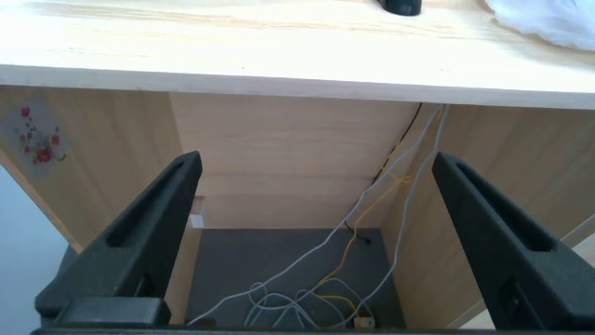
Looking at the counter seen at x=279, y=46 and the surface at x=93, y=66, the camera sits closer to the surface at x=93, y=66.
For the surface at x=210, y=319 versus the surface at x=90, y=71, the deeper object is the surface at x=210, y=319.
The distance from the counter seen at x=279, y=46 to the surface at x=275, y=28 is 3.7 cm.
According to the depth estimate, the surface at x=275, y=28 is 30.6 cm from the camera.
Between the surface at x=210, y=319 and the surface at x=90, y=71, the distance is 90.4 cm.
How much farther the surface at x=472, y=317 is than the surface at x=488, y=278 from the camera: 59.9 cm.
